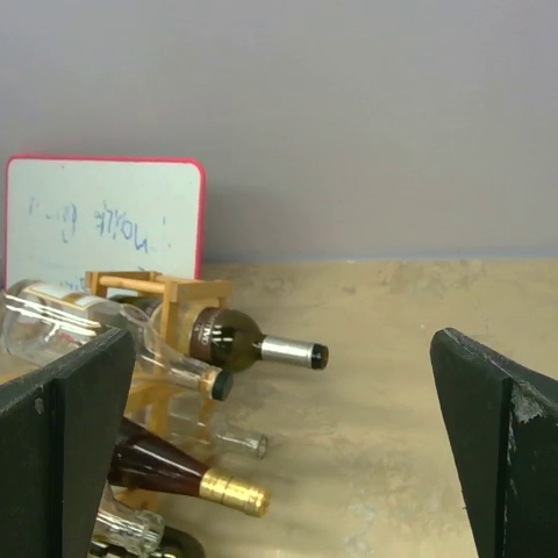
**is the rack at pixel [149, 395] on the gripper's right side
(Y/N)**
N

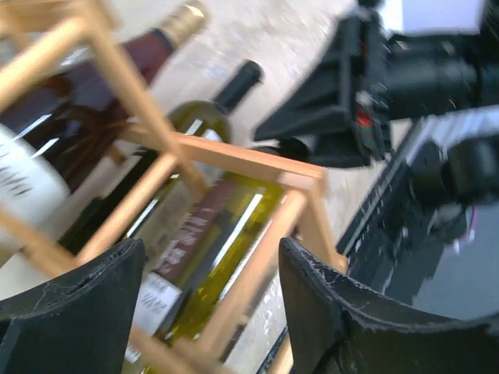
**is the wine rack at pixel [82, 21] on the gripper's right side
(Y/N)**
N

